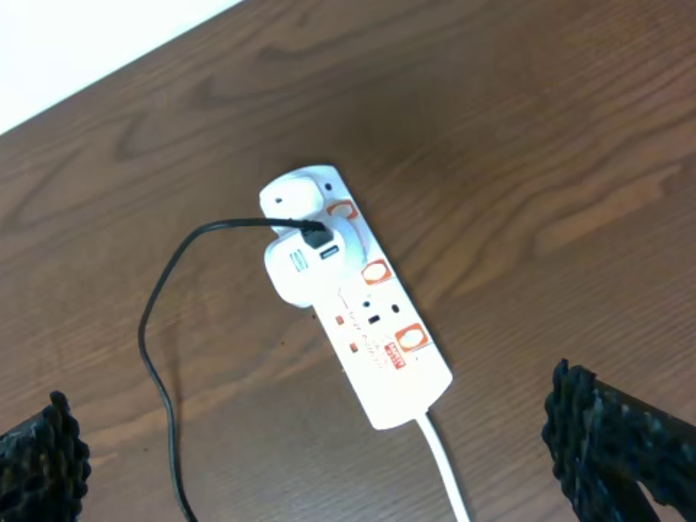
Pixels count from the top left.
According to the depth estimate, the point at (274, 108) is 42.1 centimeters from the camera.
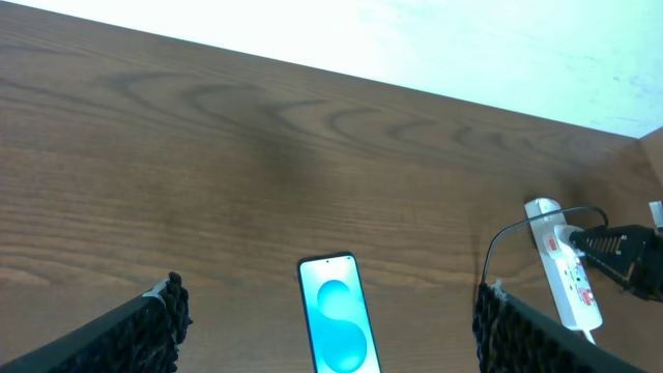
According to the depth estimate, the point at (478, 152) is 60.7 centimeters from the camera.
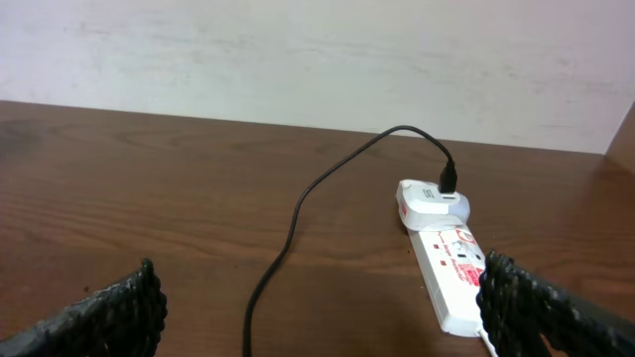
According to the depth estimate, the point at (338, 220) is 38.1 centimeters from the camera.
